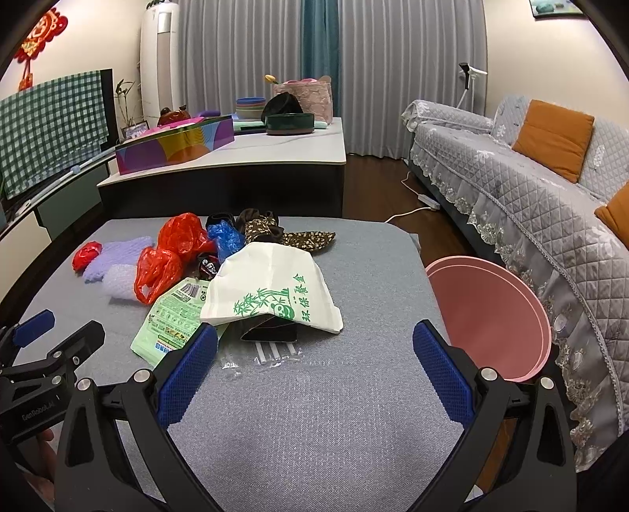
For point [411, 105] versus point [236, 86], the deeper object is point [236, 86].
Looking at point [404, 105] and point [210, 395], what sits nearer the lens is point [210, 395].
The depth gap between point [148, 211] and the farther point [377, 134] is 5.0 ft.
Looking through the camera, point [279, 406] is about 0.5 ft away.
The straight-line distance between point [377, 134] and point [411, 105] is 1.8 ft.
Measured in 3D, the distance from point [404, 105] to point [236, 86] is 5.0 ft.
